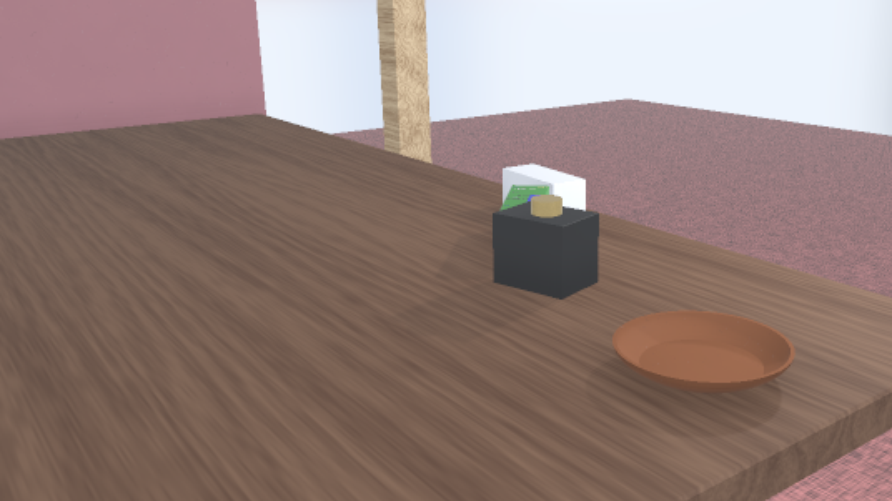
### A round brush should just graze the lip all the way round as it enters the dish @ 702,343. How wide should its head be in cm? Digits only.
10.7

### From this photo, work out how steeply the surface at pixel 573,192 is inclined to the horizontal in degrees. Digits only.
90

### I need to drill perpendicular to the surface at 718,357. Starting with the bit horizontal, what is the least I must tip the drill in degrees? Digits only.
90

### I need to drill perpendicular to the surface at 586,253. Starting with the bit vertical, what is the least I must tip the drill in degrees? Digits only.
90

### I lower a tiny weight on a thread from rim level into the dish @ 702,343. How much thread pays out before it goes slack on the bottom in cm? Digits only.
1.4

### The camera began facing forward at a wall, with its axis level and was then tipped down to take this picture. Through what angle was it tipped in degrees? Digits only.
17

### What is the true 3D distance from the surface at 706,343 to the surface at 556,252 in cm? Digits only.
14.2

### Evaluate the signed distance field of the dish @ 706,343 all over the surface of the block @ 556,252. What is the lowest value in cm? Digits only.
9.5

